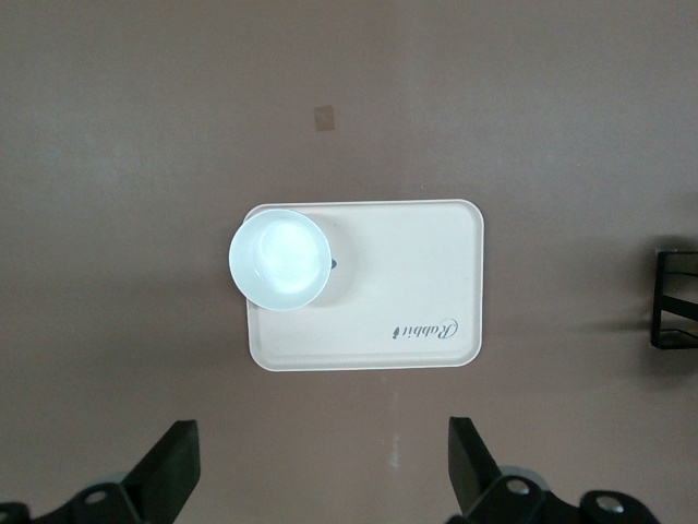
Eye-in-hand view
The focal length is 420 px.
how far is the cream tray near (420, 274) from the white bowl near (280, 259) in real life Straight line: 180 millimetres.
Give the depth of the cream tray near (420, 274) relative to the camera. I'd say 551 millimetres.
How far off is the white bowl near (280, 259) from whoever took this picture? It's roughly 532 millimetres from the lens.
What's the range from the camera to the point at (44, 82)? Depth: 516 millimetres.
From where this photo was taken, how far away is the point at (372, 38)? It's about 510 millimetres away.
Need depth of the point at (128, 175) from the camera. Looks like 532 millimetres.
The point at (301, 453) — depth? It's roughly 587 millimetres from the lens.
